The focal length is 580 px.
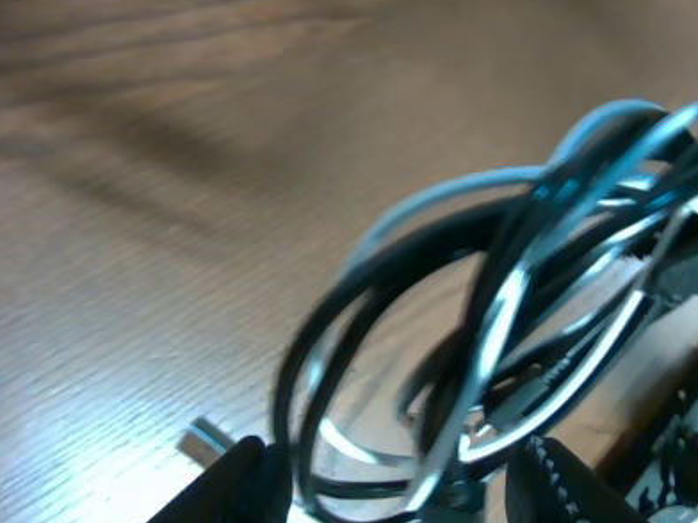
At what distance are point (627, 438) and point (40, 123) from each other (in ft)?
1.54

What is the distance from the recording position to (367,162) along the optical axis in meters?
0.34

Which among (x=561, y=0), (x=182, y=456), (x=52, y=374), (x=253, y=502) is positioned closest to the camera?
(x=253, y=502)

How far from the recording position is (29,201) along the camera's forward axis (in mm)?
257

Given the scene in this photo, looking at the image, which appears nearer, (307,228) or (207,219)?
(207,219)

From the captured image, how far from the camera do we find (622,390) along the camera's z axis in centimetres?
46.4

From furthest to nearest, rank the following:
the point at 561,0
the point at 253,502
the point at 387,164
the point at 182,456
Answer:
the point at 561,0
the point at 387,164
the point at 182,456
the point at 253,502

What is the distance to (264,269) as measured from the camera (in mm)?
309

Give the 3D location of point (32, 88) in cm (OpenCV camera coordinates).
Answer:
(-13.3, -7.4, 25.8)

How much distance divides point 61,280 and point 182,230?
56 millimetres

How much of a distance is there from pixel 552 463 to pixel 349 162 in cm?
27.0

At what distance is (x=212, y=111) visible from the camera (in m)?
0.30

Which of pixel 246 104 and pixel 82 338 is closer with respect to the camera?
pixel 82 338

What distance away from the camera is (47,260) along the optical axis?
0.26 meters

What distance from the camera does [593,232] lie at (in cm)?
12.1

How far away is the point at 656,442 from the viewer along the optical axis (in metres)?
0.46

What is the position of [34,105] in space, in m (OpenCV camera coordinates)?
(-0.133, -0.066, 0.258)

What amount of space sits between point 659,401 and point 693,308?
0.10m

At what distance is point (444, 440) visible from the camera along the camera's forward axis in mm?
130

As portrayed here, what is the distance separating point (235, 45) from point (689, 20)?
1.480ft

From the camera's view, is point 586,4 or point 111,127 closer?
point 111,127

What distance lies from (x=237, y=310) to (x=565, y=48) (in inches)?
12.45

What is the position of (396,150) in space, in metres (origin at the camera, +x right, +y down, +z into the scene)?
(0.029, -0.067, 0.351)
